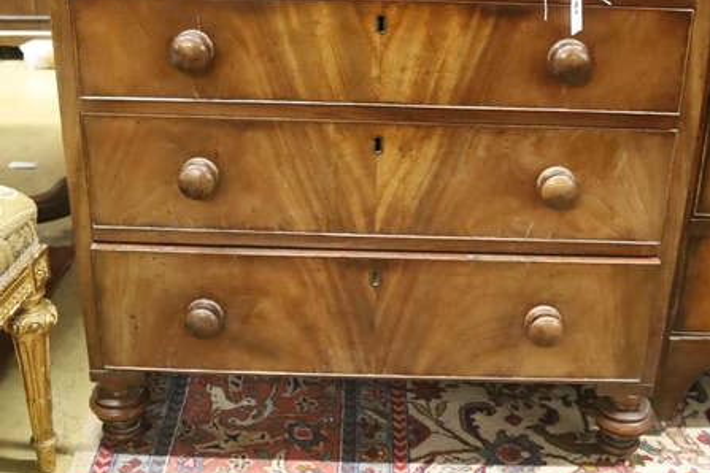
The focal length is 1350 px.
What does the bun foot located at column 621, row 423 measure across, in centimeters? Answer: 9.4 cm
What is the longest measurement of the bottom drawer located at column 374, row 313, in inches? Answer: 31.6 in
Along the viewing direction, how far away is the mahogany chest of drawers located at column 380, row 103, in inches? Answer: 71.9 in
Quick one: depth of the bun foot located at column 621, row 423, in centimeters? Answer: 202.7 cm
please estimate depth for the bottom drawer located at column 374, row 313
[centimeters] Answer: 192.9 cm
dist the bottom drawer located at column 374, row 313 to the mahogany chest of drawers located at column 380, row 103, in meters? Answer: 0.311 m
